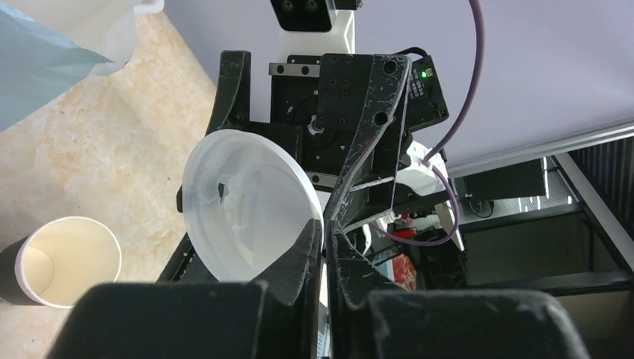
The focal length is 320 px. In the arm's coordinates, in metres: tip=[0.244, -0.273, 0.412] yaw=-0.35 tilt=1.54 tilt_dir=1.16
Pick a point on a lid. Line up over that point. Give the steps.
Lid: pixel (250, 194)
Spot straight below the gripper: (316, 223)
Error right in the picture ≈ -0.003 m
Error up in the picture ≈ 0.029 m
Picture right, in the arm's axes = (cos(yaw), sin(yaw)) = (cos(-0.35), sin(-0.35)) = (0.939, -0.343)
Picture up, in the arm's axes = (-sin(yaw), cos(yaw)) = (0.343, 0.939)
Move = error right · picture right + error up · picture up = -0.003 · (0.939, -0.343) + 0.029 · (0.343, 0.939) = (0.007, 0.028) m
Target = tip + move = (0.244, -0.273) + (0.007, 0.028) = (0.251, -0.245) m
Length of the move = √(0.007² + 0.028²) = 0.029 m
Lined up already (within 0.02 m)? 0.029 ≥ 0.02, so no
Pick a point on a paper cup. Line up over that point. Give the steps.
Paper cup: pixel (64, 259)
Spot straight below the gripper: (316, 223)
Error right in the picture ≈ 0.046 m (as if seen from straight overhead; perspective puts the point's pixel left of the landing spot)
Error up in the picture ≈ 0.072 m (as if seen from straight overhead; perspective puts the point's pixel below the landing spot)
Picture right, in the arm's axes = (cos(yaw), sin(yaw)) = (cos(-0.35), sin(-0.35)) = (0.939, -0.343)
Picture up, in the arm's axes = (-sin(yaw), cos(yaw)) = (0.343, 0.939)
Move = error right · picture right + error up · picture up = 0.046 · (0.939, -0.343) + 0.072 · (0.343, 0.939) = (0.068, 0.052) m
Target = tip + move = (0.244, -0.273) + (0.068, 0.052) = (0.312, -0.221) m
Length of the move = √(0.068² + 0.052²) = 0.086 m
Lined up already (within 0.02 m)? 0.086 ≥ 0.02, so no
